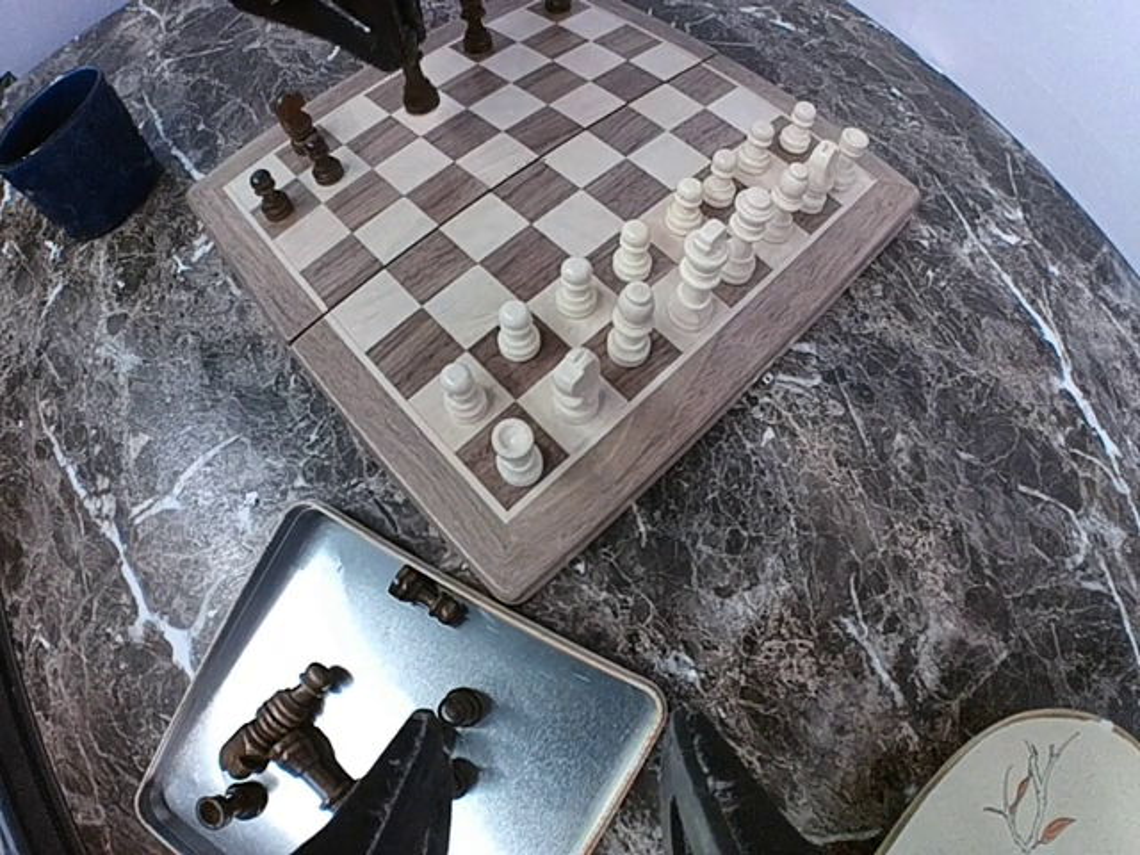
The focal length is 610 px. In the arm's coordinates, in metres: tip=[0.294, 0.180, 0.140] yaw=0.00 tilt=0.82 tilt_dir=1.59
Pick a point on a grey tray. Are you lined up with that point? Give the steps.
Grey tray: at (563, 743)
Where the gripper would land if lowered vertically: (562, 695)
Offset right in the picture: about 0.000 m
Offset up in the picture: about -0.018 m
Picture right, in the arm's axes = (cos(yaw), sin(yaw)) = (cos(0.00), sin(0.00)) = (1.000, 0.000)
Picture up, in the arm's axes = (-sin(yaw), cos(yaw)) = (0.000, 1.000)
Move = offset right * picture right + offset up * picture up = 0.000 * (1.000, 0.000) + (-0.018) * (0.000, 1.000) = (0.000, -0.018) m
Target = tip + move = (0.294, 0.180) + (0.000, -0.018) = (0.294, 0.162) m
Distance to move = sqrt(0.000^2 + (-0.018)^2) = 0.018 m
Lined up (within 0.02 m)? 0.018 < 0.02, so yes
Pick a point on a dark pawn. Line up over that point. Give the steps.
Dark pawn: at (275, 203)
Where the gripper would land if lowered vertically: (562, 695)
Offset right in the picture: about -0.138 m
Offset up in the picture: about 0.212 m
Picture right, in the arm's axes = (cos(yaw), sin(yaw)) = (cos(0.00), sin(0.00)) = (1.000, 0.000)
Picture up, in the arm's axes = (-sin(yaw), cos(yaw)) = (0.000, 1.000)
Move = offset right * picture right + offset up * picture up = -0.138 * (1.000, 0.000) + 0.212 * (0.000, 1.000) = (-0.138, 0.212) m
Target = tip + move = (0.294, 0.180) + (-0.138, 0.212) = (0.156, 0.392) m
Distance to move = sqrt((-0.138)^2 + 0.212^2) = 0.253 m
Lined up to begin with (within 0.02 m)? 0.253 >= 0.02, so no
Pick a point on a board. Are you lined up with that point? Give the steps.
Board: at (563, 134)
Where the gripper would land if lowered vertically: (562, 695)
Offset right in the picture: about 0.002 m
Offset up in the picture: about 0.254 m
Picture right, in the arm's axes = (cos(yaw), sin(yaw)) = (cos(0.00), sin(0.00)) = (1.000, 0.000)
Picture up, in the arm's axes = (-sin(yaw), cos(yaw)) = (0.000, 1.000)
Move = offset right * picture right + offset up * picture up = 0.002 * (1.000, 0.000) + 0.254 * (0.000, 1.000) = (0.002, 0.254) m
Target = tip + move = (0.294, 0.180) + (0.002, 0.254) = (0.296, 0.434) m
Distance to move = sqrt(0.002^2 + 0.254^2) = 0.254 m
Lined up (within 0.02 m)? 0.254 >= 0.02, so no
